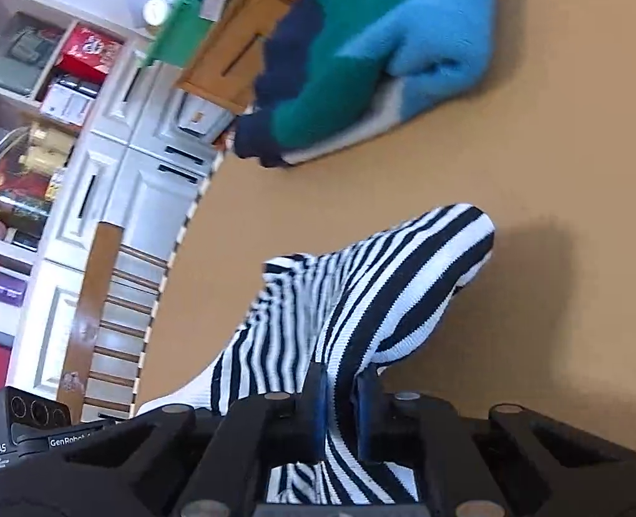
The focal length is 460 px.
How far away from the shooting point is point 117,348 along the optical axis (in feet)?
3.097

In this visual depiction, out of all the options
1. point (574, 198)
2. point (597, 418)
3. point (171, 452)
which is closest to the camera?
point (171, 452)

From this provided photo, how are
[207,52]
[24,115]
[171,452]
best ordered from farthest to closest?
1. [24,115]
2. [207,52]
3. [171,452]

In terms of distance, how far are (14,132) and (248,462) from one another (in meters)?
1.628

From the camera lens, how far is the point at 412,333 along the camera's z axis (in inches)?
5.71

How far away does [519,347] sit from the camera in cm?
18.8

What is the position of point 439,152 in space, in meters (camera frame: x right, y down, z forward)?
(0.074, -0.066, 0.276)

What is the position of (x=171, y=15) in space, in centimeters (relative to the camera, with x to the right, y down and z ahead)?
(-32.7, -53.2, 89.6)

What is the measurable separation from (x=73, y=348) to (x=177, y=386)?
48.3 cm

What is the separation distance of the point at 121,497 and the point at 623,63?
0.249 m

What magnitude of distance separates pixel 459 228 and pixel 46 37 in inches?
69.93

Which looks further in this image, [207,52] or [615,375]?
[207,52]

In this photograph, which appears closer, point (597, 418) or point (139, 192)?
point (597, 418)

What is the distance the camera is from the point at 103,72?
1405mm

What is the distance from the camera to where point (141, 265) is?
1.008 m

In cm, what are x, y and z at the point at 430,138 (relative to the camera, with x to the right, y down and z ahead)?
(7.2, -7.7, 28.8)

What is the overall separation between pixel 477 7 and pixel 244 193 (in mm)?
365

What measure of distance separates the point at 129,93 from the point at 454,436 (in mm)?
1607

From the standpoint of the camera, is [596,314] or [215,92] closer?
[596,314]

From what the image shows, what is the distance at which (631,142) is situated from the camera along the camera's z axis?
166 mm

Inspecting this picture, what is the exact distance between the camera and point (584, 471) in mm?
58

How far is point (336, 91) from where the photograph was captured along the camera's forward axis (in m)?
0.309

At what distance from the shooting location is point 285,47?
0.436 meters
